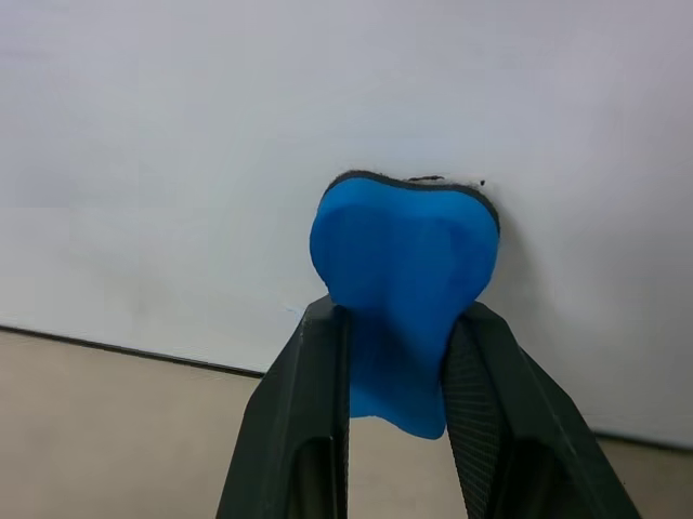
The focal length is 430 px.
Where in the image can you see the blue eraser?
(406, 266)

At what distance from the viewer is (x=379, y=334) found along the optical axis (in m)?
0.087

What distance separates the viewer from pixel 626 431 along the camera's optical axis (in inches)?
5.27

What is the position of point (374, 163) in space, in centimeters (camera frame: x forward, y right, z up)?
(9.2, 0.7, 2.0)

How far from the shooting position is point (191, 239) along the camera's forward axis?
11.9cm

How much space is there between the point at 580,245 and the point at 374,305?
5.0 centimetres

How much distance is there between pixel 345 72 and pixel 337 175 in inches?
0.88

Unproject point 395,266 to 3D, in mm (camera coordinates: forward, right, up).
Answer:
(80, 10, -1)

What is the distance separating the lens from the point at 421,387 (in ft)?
0.298

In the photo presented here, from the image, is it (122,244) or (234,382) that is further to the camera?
(234,382)

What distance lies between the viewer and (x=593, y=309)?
0.105 metres

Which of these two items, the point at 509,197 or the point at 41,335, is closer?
the point at 509,197

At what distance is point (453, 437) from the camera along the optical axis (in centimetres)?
8.0

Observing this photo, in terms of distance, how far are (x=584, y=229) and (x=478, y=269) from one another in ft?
0.106

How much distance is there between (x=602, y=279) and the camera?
0.324 feet

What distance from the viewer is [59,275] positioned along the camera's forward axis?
0.464 ft

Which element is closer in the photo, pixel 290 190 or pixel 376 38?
pixel 376 38

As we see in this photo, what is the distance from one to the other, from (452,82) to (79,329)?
15.8 centimetres
